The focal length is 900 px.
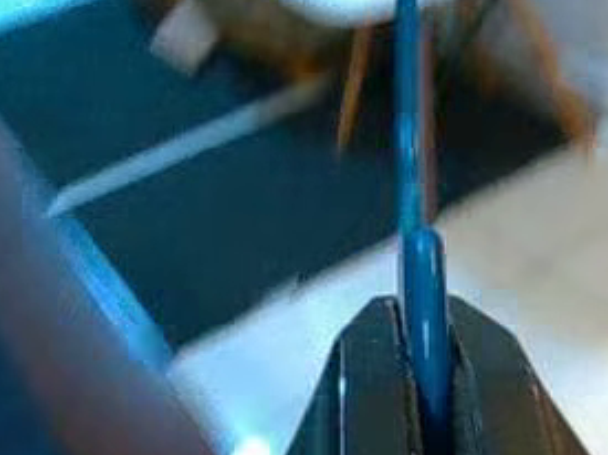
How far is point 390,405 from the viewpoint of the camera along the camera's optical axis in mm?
82

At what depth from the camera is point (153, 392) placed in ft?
1.02

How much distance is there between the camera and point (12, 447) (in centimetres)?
27.5

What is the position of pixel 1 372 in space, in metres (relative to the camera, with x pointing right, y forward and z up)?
(-0.105, 0.315, -0.050)

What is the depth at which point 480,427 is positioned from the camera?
8.0cm

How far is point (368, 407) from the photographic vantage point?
8.1 cm

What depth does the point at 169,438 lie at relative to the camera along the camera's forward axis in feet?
0.95

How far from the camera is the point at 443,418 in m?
0.09

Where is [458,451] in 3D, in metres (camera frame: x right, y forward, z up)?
(0.014, 0.080, -0.020)

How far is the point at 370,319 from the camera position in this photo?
3.73 inches

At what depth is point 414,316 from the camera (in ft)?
0.31
